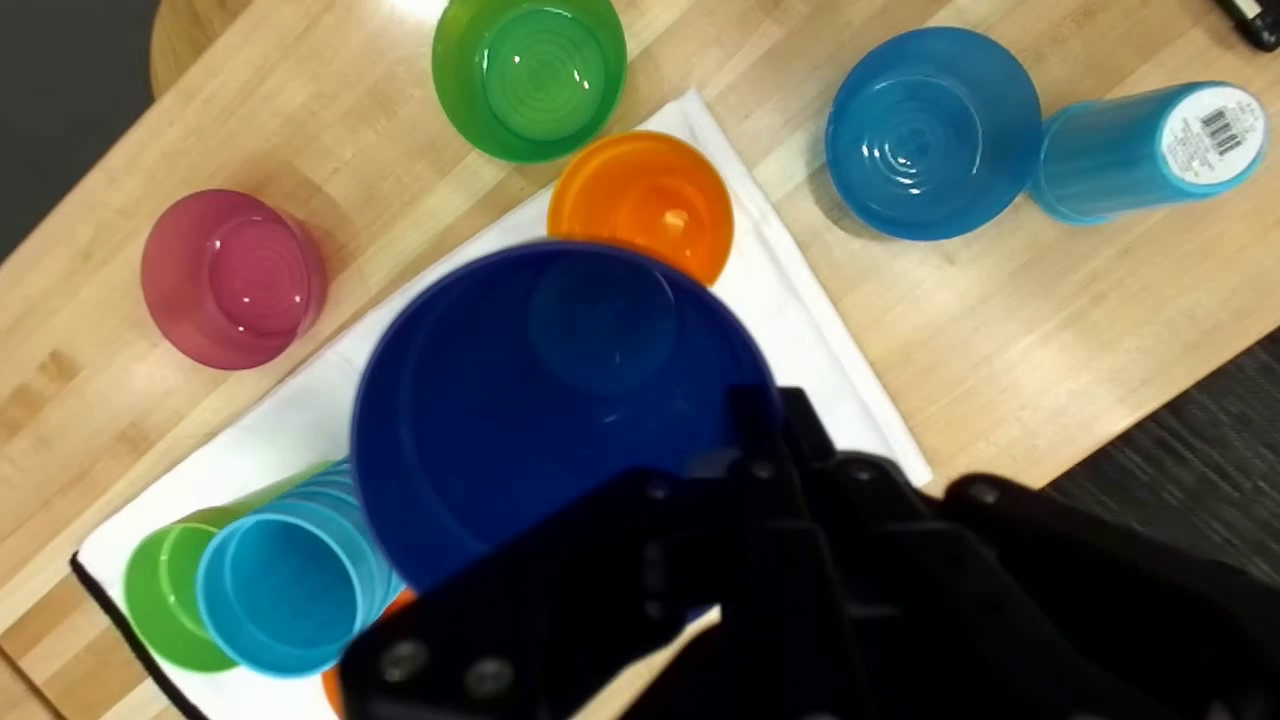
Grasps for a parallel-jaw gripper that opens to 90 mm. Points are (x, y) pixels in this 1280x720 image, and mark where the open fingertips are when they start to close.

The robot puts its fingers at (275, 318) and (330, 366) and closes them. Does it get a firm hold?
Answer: No

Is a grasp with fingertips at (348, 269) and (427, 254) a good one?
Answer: No

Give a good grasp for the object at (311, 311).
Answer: [[296, 281], [355, 276]]

